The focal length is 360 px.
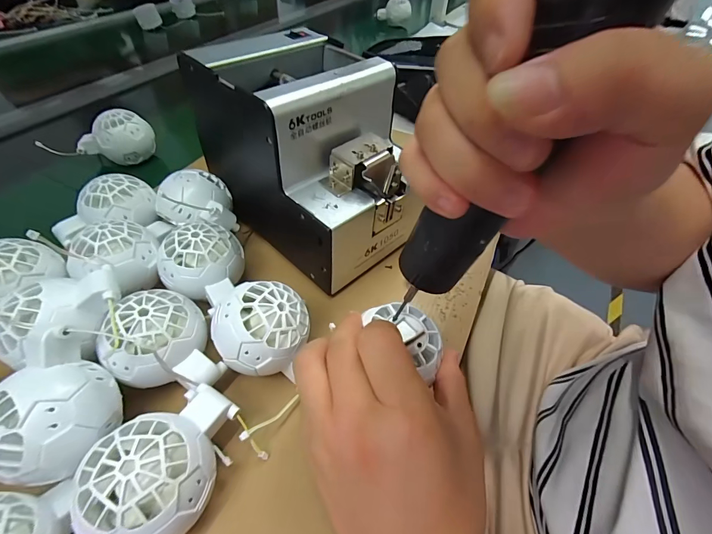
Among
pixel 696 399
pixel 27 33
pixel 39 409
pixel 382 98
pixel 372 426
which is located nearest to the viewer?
pixel 372 426

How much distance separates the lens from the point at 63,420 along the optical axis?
181mm

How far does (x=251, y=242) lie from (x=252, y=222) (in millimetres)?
21

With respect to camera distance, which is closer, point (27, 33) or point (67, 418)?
point (67, 418)

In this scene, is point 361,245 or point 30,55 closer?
point 361,245

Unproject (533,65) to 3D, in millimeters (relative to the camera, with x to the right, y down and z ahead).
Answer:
(50, -56, 100)

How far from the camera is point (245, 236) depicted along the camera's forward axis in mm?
341

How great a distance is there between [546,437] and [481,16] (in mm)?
345

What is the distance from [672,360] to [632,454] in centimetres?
7.0

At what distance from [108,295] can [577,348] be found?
494 mm

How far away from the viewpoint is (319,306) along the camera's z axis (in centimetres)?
29.7

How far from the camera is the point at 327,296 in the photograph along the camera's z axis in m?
0.304

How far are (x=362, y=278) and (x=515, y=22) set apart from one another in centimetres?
24.0

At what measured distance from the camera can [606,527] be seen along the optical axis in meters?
0.226

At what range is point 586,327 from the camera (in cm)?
45.2

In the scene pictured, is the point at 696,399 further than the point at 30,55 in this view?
No

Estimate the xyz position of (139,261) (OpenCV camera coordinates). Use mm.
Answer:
(-166, -4, 271)

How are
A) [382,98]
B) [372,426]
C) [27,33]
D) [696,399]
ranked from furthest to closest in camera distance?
[27,33] > [382,98] > [696,399] > [372,426]

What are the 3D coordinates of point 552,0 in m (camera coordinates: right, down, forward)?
(0.060, -0.082, 0.109)

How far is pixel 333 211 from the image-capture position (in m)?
0.261

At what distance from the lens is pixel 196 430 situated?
0.643ft

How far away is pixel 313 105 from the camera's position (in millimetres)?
247

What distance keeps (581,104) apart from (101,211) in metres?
0.339
